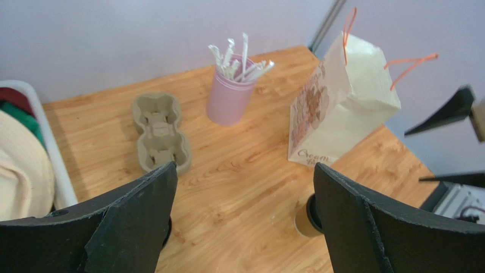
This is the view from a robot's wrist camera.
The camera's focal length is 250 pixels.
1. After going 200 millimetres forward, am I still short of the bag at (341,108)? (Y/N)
Y
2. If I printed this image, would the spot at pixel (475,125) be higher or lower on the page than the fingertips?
In the image, the spot at pixel (475,125) appears higher than the fingertips.
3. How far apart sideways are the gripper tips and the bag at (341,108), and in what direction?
About 7.5 inches right, I think.
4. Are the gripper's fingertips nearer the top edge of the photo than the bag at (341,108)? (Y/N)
N.
